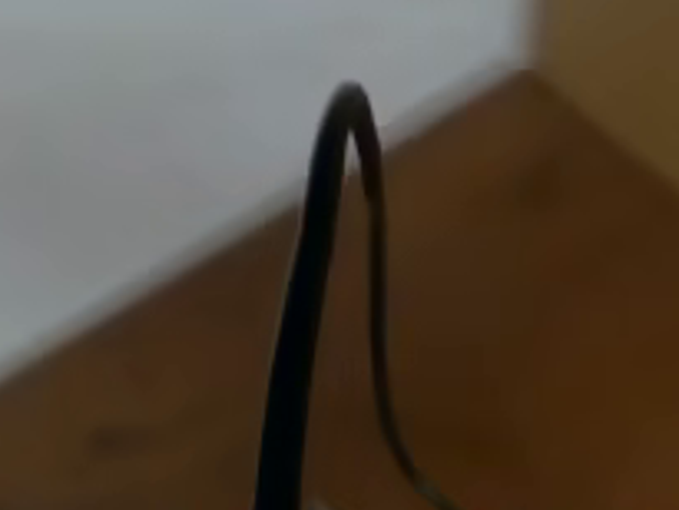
Checking: how far is the spot at pixel [574, 283] from my camera right now (millimetres)? Roughly is fine.
Answer: 677 millimeters
Checking: how far is the spot at pixel [551, 461] from my camera right now (millimetres)? Roughly is fine.
Answer: 605 millimeters
Checking: how far is the spot at pixel [561, 18] from my camera right now (millimetres)? Roughly is fine.
Answer: 724 millimeters
Checking: how far is the spot at pixel [243, 289] from my camera right now (millimetres)? Roughly is fine.
Answer: 685 millimeters
